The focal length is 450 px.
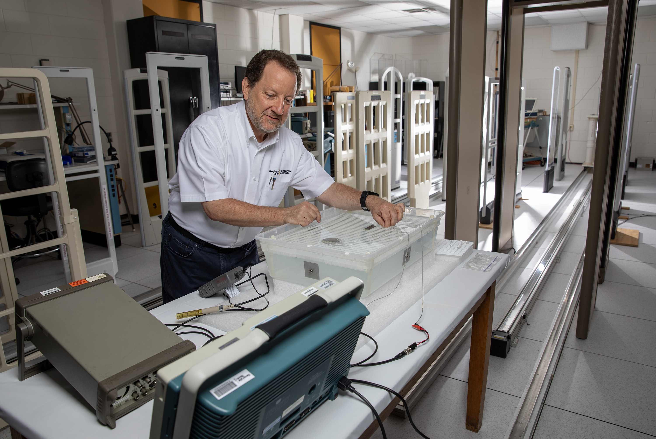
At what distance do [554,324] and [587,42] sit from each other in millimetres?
7591

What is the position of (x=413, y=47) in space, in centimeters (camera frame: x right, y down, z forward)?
(189, -381, 1005)

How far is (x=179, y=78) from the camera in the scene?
4.83 meters

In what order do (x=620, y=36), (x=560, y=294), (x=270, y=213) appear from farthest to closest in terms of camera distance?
(x=560, y=294) → (x=620, y=36) → (x=270, y=213)

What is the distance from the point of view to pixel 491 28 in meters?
8.77

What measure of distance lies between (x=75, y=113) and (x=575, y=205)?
5.50 m

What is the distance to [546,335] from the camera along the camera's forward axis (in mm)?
2477

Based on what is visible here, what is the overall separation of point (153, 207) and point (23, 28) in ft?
6.62

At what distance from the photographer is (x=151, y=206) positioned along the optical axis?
500cm

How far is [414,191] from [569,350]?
2740 millimetres

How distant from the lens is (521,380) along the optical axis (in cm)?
208

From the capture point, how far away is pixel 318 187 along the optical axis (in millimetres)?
1880

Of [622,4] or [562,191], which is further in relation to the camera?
[562,191]

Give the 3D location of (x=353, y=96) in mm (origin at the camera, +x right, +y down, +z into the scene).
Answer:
(242, -1168, 4297)

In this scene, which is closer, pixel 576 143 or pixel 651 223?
pixel 651 223

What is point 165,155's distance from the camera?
5094 mm

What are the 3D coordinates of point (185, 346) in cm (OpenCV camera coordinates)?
(-29, 26, 91)

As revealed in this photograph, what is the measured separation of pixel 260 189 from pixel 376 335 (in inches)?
32.3

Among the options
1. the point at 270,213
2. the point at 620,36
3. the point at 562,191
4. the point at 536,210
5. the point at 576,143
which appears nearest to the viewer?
the point at 270,213

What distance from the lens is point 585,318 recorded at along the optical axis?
244 cm

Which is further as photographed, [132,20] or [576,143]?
[576,143]

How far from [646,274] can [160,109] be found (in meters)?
4.12

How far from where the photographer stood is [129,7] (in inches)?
188
